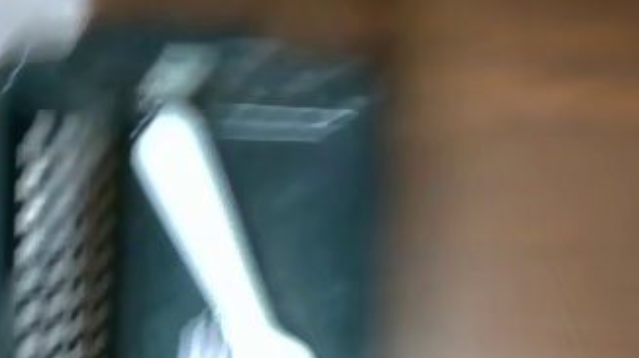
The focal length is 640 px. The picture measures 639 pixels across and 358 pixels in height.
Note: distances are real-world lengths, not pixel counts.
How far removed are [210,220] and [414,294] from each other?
0.09m

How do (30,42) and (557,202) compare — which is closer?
(557,202)

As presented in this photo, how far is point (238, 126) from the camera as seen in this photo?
26.9 cm

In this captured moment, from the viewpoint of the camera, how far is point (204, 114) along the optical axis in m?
0.27

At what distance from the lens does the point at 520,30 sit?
0.844 ft

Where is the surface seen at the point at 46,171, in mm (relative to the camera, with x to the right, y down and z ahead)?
(-105, -3, 240)

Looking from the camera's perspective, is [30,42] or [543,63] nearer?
[543,63]

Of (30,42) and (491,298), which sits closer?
(491,298)

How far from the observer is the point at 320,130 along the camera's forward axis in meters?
0.27

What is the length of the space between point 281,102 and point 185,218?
64 mm

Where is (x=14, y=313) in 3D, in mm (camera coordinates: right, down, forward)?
(-115, 51, 232)

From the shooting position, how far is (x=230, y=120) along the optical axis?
269 mm

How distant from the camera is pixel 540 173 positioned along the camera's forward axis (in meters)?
0.26

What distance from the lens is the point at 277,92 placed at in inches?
10.55

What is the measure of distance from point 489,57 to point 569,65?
1.21 inches

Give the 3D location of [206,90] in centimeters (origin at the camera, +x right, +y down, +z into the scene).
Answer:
(-4.8, -3.7, 27.0)

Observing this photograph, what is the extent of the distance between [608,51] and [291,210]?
13.9 cm

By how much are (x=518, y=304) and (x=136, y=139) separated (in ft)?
0.57

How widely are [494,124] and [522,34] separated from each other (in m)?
0.04

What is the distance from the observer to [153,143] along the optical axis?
271 mm

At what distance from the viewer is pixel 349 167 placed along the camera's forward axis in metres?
0.26
